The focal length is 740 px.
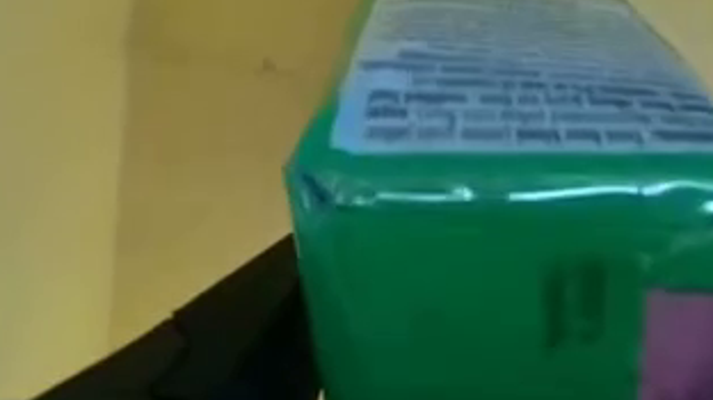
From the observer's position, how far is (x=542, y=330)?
0.218ft

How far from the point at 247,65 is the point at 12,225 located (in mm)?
79

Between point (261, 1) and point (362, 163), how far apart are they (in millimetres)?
122

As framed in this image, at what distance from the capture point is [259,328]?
0.245 ft

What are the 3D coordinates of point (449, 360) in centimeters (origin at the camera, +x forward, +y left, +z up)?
(6.8, -0.9, -1.4)

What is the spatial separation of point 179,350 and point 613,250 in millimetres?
40

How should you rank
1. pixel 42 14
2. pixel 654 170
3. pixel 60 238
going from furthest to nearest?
pixel 60 238, pixel 42 14, pixel 654 170

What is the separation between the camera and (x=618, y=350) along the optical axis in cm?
6.7

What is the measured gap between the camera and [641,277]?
0.208ft

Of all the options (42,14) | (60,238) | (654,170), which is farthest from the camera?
(60,238)

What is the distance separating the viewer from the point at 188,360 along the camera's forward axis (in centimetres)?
6.8

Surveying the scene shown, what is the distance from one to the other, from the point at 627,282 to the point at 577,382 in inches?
0.43

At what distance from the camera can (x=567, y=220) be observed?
0.204ft

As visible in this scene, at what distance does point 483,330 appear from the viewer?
0.219 ft

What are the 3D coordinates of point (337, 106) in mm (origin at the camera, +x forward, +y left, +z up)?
(77, 2, 10)

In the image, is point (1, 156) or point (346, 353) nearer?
point (346, 353)

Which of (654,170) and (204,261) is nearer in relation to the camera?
(654,170)

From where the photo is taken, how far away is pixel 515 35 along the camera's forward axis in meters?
0.099

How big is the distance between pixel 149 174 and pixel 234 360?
137mm

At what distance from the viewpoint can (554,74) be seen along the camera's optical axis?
3.29 inches

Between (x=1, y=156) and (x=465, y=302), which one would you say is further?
(x=1, y=156)

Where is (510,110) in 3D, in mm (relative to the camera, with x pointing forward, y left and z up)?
(74, -16, 9)
